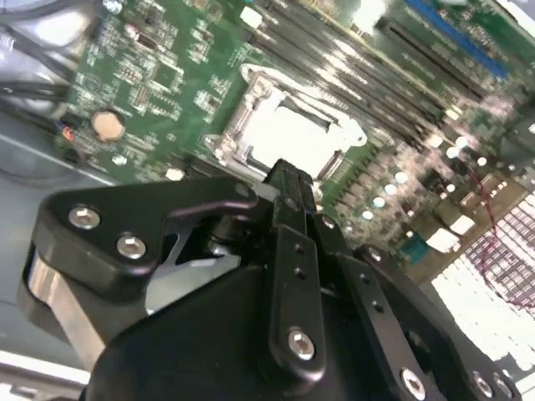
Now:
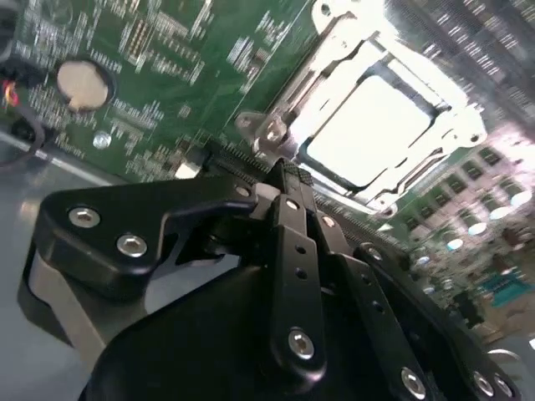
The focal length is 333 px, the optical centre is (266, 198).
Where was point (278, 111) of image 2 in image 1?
[230, 133]
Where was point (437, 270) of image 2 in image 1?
[364, 239]
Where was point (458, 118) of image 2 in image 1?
[344, 127]
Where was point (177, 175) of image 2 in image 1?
[168, 177]
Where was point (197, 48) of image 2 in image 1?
[177, 99]
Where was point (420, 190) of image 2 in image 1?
[335, 178]
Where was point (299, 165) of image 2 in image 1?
[249, 167]
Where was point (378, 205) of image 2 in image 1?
hidden
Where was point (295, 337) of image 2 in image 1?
on the gripper
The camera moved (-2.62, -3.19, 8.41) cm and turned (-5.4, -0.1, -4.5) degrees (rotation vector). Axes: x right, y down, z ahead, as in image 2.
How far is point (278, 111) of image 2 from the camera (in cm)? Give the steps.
In image 1: (230, 133)
Lens distortion: small
Corrected for the turn = (230, 133) rotated by (5.4, 0.1, 4.5) degrees = (236, 97)
Parallax in x = 236 - 278 = -42 px
Pixels from centre = 236 - 266 = -30 px
Depth = (focal length · move right - pixels from centre · move ahead) / parallax = (333 · (-2.62) - (-30) · 8.41) / (-42) = (-872.46 - (-252.3)) / (-42) = -620.16 / (-42) = 14.8 cm
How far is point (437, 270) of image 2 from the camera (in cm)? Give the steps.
In image 1: (364, 239)
Lens distortion: small
Corrected for the turn = (364, 239) rotated by (5.4, 0.1, 4.5) degrees = (362, 215)
Parallax in x = 362 - 437 = -75 px
Pixels from centre = 362 - 266 = 96 px
Depth = (focal length · move right - pixels from centre · move ahead) / parallax = (333 · (-2.62) - 96 · 8.41) / (-75) = (-872.46 - 807.36) / (-75) = -1679.82 / (-75) = 22.4 cm
